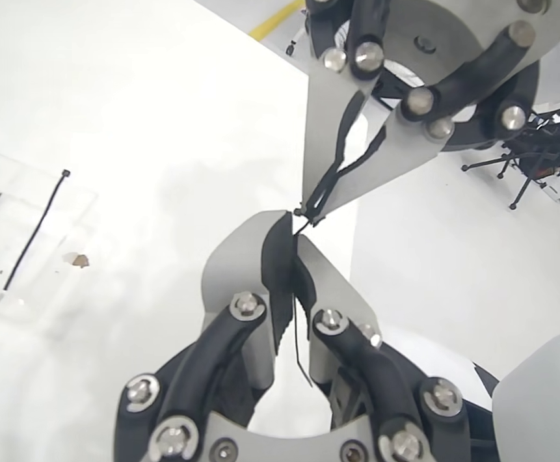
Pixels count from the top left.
the depth at the spot at pixel (108, 118)? No need to be exact.
Answer: ~34 cm.
I need to know which is nearer the camera, the tiny brown crumb at (77, 261) or the spot at pixel (527, 443).
Answer: The tiny brown crumb at (77, 261).
I'm trying to tell which is farther from the camera, the spot at pixel (149, 107) or the spot at pixel (47, 125).
Answer: The spot at pixel (149, 107).
How far off is the spot at pixel (536, 384) from whoever took this picture? No need to be exact.
Answer: ~34 cm.
Not the pixel distance, the real one: how far is the tiny brown crumb at (77, 261) from the spot at pixel (108, 118)? No need to be exact.
Answer: ~18 cm.
